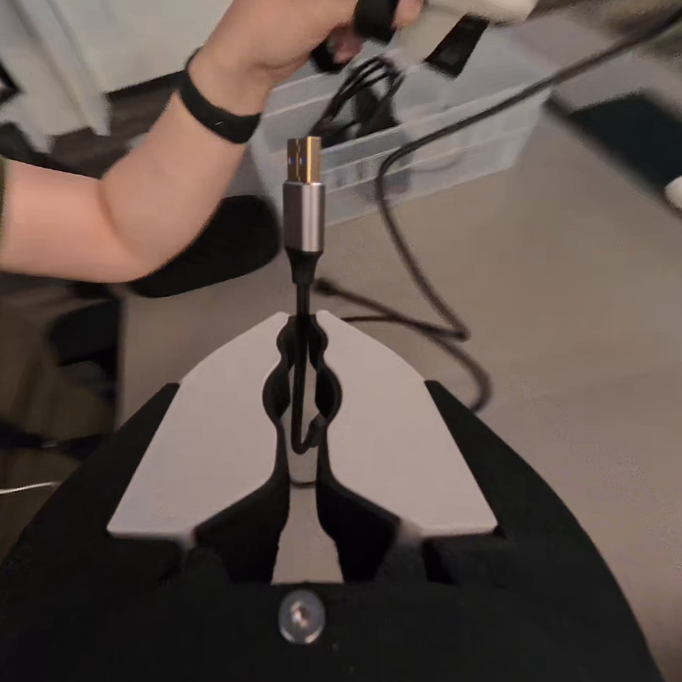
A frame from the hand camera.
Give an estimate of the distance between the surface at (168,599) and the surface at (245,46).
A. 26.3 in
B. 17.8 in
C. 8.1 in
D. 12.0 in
D

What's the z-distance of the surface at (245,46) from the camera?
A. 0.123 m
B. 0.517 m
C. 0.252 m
C

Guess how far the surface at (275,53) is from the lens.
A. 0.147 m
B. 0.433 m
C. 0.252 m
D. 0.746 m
C

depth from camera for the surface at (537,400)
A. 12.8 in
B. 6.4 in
A

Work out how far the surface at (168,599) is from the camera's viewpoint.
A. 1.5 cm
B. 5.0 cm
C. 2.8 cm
B

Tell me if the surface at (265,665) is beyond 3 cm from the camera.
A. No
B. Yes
B

